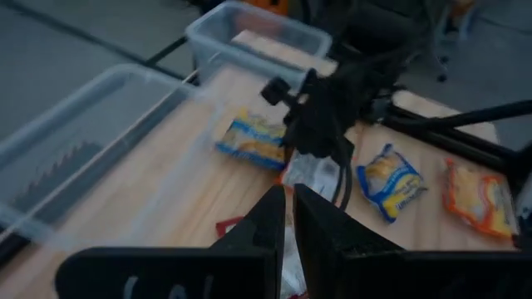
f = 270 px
**Is it false that the blue-yellow Maruchan packet at [392, 185] sits right of the photo's centre?**
No.

**Which direction, left or right, would the blue-yellow Maruchan packet at [392, 185] need to go to end up on the other side of the orange-edged packet at [475, 193] as seen by the camera?**
Right.

**In a selfie-style mirrored version of this photo, is the orange-edged packet at [475, 193] on the right side?**
No.

